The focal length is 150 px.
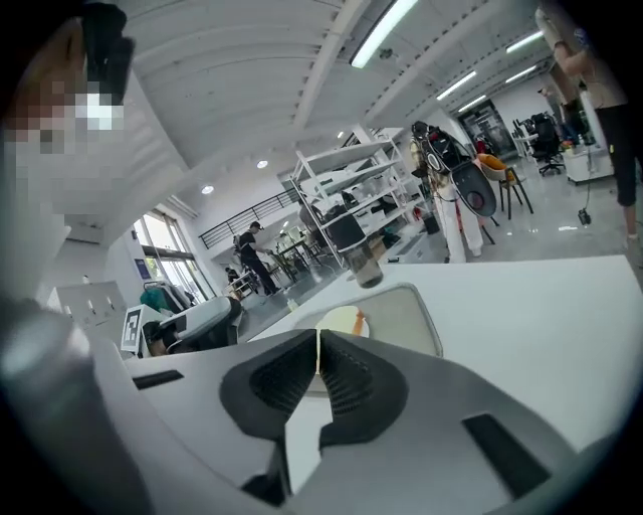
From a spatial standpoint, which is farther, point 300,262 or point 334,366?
point 300,262

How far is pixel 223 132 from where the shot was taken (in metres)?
1.59

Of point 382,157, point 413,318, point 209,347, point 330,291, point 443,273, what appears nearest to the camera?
point 209,347

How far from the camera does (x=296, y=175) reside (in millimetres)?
2109

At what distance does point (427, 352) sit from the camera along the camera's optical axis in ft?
0.55

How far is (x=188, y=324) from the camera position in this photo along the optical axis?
13.8cm

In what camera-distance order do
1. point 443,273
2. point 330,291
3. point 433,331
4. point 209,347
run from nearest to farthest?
1. point 209,347
2. point 433,331
3. point 443,273
4. point 330,291

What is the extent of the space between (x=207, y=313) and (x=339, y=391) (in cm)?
16.3

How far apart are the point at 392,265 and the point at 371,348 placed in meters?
0.47

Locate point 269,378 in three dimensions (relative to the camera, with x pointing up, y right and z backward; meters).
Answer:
(-0.066, -0.027, -0.066)

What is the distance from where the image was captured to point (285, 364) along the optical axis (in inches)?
2.96

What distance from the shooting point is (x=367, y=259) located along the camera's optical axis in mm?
422

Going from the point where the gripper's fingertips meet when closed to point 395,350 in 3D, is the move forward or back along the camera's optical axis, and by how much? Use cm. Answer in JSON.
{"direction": "back", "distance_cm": 3.2}

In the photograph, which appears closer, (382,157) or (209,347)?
(209,347)

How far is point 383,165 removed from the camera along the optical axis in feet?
7.22

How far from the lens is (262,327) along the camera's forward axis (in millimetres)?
1938

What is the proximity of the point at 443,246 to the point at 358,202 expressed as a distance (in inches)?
53.69

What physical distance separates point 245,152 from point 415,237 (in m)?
2.92

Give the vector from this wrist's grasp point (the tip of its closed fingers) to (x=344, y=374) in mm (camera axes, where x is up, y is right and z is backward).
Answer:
(-20, 22, 28)

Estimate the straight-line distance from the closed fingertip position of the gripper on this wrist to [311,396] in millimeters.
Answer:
206

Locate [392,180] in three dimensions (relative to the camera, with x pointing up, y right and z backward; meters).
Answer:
(1.267, 1.225, -2.289)

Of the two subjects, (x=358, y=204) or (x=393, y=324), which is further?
(x=358, y=204)

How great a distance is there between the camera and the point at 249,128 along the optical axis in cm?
180.9

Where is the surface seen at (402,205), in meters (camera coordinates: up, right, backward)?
(0.970, 1.610, -2.690)

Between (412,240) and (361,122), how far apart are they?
9.560 ft

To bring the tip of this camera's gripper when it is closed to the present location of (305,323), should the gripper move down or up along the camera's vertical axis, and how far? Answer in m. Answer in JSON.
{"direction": "down", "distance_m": 0.156}

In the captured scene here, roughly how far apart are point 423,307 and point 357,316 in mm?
131
